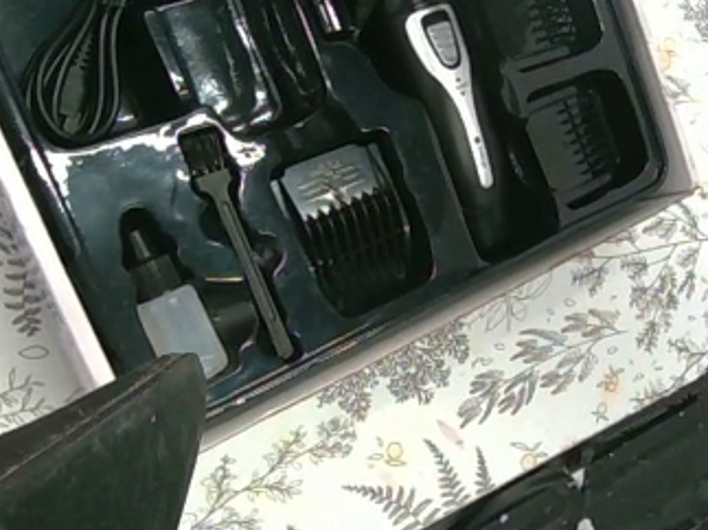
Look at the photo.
After a left-right flip of the picture, where would the small white bottle at <178, 327> sit relative to the slim clipper: right or left? Answer: right
To get the small white bottle at <178, 327> closer to the gripper, should someone slide it right or left in the camera image? Answer: right
